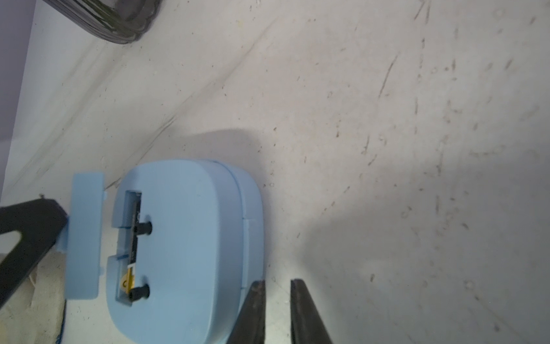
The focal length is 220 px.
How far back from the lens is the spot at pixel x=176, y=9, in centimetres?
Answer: roughly 19.4 cm
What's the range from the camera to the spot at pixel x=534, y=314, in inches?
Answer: roughly 3.0 in
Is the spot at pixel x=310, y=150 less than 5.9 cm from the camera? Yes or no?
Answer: no
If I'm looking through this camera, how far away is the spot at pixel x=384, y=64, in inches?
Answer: roughly 4.2 in
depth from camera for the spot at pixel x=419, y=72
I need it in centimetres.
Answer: roughly 9.9 cm
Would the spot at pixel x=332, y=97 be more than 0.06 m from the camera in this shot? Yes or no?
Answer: yes
